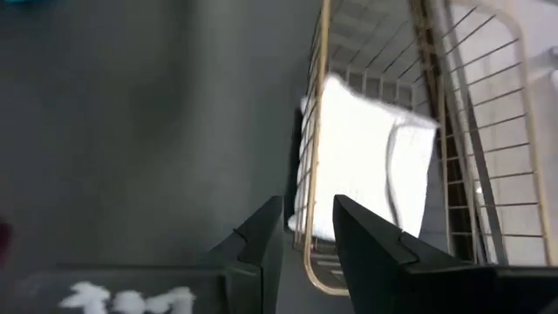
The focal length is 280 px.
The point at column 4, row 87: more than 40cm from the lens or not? No.
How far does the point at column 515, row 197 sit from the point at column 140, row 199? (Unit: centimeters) Around 47.3cm.
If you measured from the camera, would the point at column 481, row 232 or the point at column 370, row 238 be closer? The point at column 370, row 238.
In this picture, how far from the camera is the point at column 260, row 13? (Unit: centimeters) Around 35.9cm.
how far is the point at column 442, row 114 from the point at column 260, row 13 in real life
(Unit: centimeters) Around 28.5cm.
